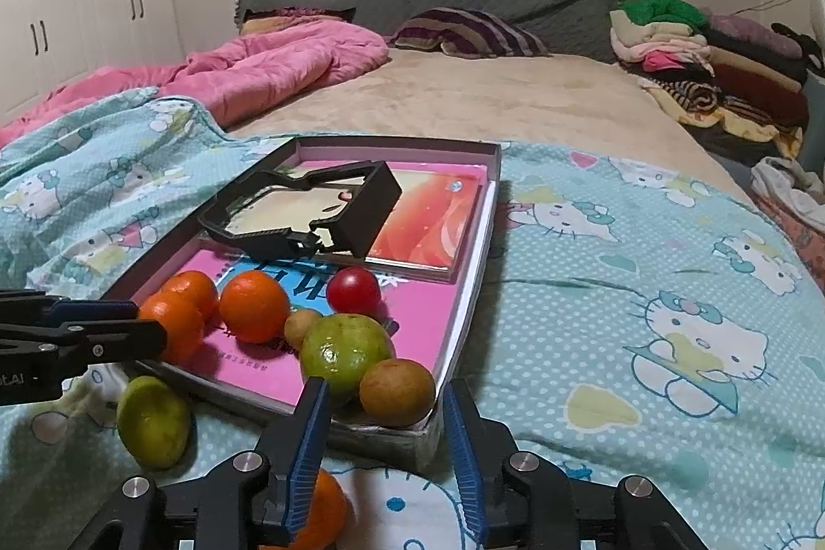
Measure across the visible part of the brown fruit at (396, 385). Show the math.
Real size ≈ 2.5 cm
Edge pixels: (396, 358), (396, 428)
Apparent size = 428 - 358 = 70 px
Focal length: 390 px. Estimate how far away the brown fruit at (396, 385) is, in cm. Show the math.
Depth = focal length · real size / apparent size = 390 · 2.5 / 70 = 13.9 cm
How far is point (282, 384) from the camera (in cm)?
18.5
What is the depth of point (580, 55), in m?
1.405
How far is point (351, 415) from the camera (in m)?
0.150
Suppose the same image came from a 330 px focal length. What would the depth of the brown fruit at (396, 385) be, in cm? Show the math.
Depth = focal length · real size / apparent size = 330 · 2.5 / 70 = 11.8 cm
